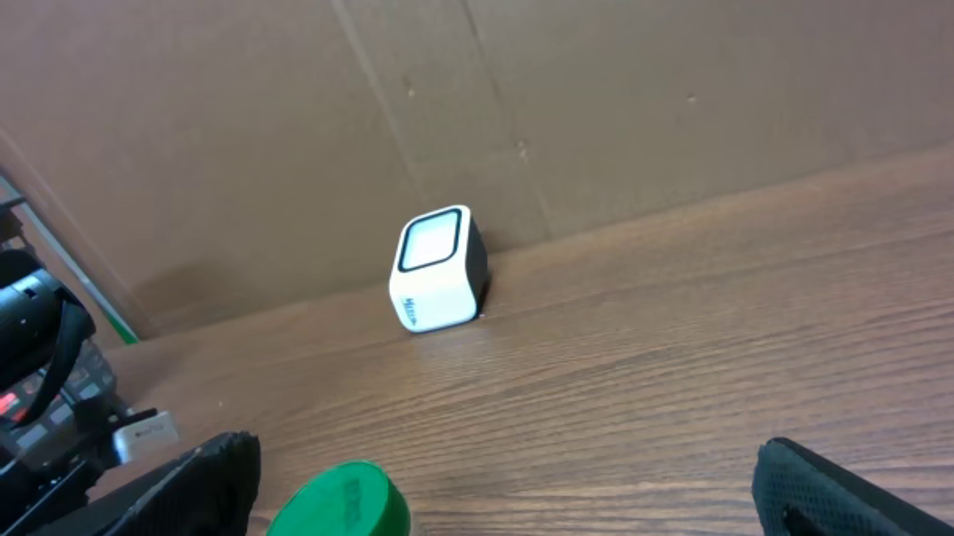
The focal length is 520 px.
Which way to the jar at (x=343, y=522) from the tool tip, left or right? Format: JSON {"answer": "left"}
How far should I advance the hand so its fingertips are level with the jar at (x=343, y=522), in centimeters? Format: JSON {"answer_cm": 9.6}
